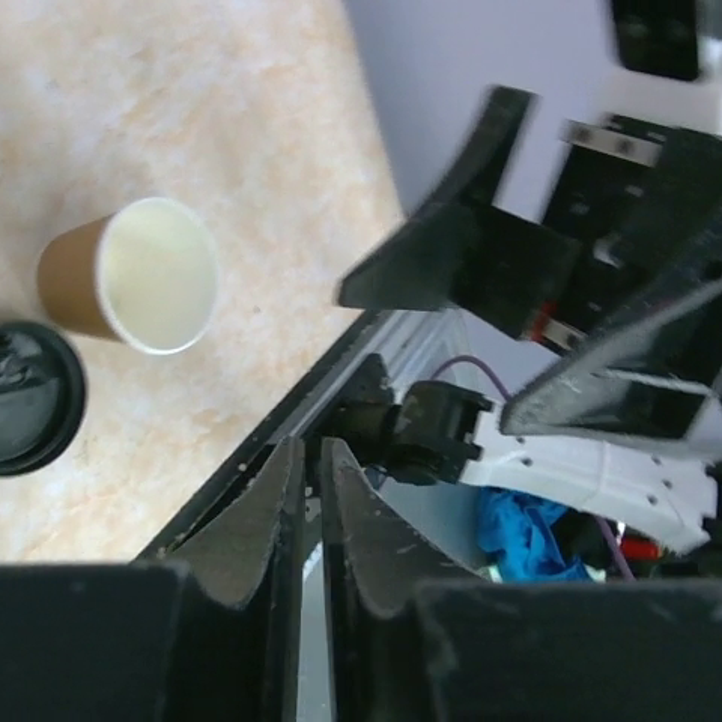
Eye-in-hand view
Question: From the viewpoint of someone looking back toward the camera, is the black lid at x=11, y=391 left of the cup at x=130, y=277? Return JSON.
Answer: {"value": "no"}

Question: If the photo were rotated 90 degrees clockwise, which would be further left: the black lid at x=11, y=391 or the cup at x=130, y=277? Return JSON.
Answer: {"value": "the black lid"}

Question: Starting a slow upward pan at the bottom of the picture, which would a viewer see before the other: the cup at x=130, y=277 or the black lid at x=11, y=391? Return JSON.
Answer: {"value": "the black lid"}

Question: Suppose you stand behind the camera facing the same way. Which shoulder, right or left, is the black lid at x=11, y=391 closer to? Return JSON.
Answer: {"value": "left"}

